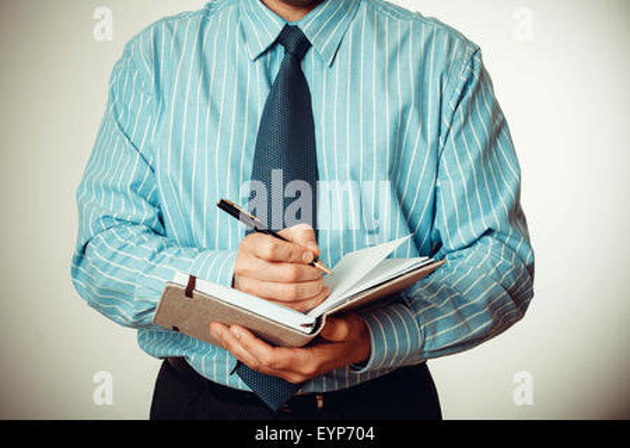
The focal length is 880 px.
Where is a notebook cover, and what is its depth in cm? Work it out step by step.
Location: (261, 326)
Opposite edges: (154, 321), (443, 262)
Size in the image = sqrt((443 - 154)**2 + (321 - 262)**2) = 295 px
Physical size ~ 33.6 cm
Depth = focal length * physical size / size in the image = 880 * 33.6 / 295 = 100.2 cm
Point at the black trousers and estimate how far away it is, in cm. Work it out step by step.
Location: (308, 406)
Opposite edges: (154, 398), (437, 401)
Size in the image = sqrt((437 - 154)**2 + (401 - 398)**2) = 283 px
Physical size ~ 39.6 cm
Depth = focal length * physical size / size in the image = 880 * 39.6 / 283 = 123.1 cm
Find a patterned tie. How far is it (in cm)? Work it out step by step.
Location: (280, 171)
Opposite edges: (269, 406), (294, 28)
Size in the image = sqrt((294 - 269)**2 + (406 - 28)**2) = 379 px
Physical size ~ 52.1 cm
Depth = focal length * physical size / size in the image = 880 * 52.1 / 379 = 121.0 cm
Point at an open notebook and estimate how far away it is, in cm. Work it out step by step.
Location: (280, 319)
Opposite edges: (157, 322), (440, 263)
Size in the image = sqrt((440 - 157)**2 + (322 - 263)**2) = 289 px
Physical size ~ 32.2 cm
Depth = focal length * physical size / size in the image = 880 * 32.2 / 289 = 98.0 cm
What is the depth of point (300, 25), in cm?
128.0
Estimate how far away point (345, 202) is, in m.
1.250
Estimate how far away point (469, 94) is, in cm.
129.0
